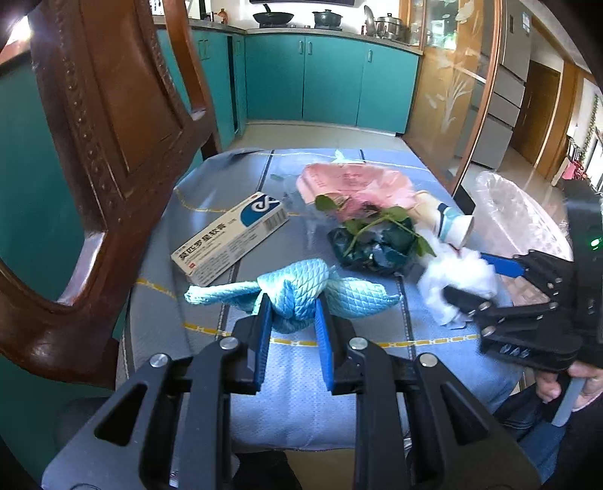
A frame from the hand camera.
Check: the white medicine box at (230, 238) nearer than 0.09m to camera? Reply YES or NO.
NO
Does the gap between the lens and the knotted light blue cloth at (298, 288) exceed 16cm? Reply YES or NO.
NO
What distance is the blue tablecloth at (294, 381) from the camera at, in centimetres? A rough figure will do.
~15cm
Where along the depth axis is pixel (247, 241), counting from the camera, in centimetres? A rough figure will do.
~24cm
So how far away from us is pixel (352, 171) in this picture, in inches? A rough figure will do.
~9in
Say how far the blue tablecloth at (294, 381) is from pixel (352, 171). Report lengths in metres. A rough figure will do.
~0.20m
